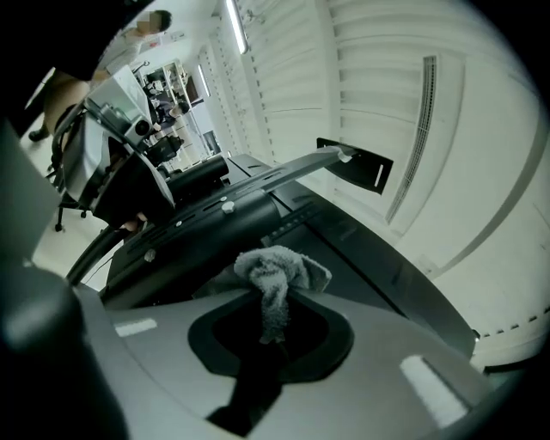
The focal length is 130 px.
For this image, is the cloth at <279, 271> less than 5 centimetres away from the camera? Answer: no
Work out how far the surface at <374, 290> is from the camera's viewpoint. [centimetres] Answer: 16.2 centimetres
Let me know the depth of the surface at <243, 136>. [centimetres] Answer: 352.8 centimetres
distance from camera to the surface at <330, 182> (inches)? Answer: 67.4 inches
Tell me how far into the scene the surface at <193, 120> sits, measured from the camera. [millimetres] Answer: 3468 millimetres
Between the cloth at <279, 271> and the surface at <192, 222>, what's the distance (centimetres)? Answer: 17.6 centimetres
